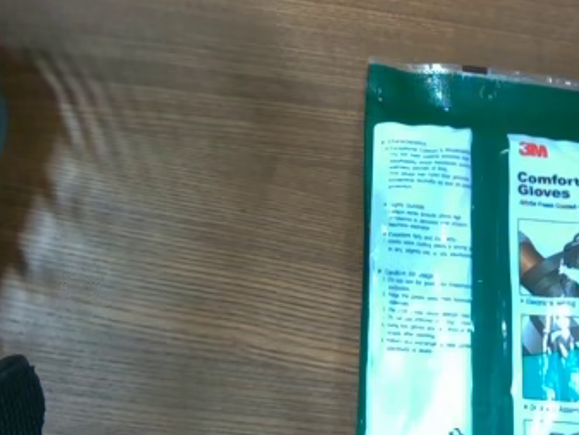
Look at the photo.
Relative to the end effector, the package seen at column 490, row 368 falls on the right.
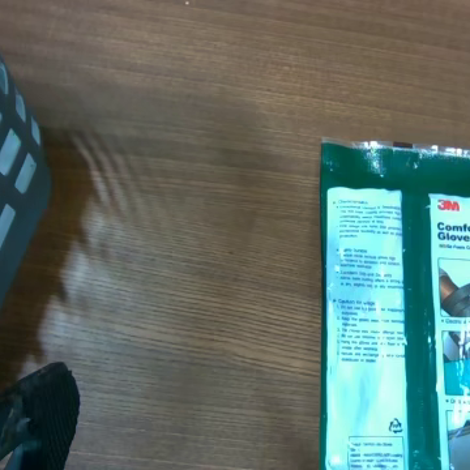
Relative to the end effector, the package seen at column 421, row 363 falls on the right.
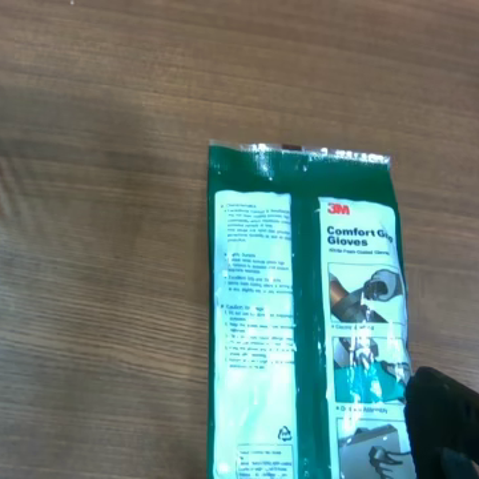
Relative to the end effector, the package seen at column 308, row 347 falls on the right.
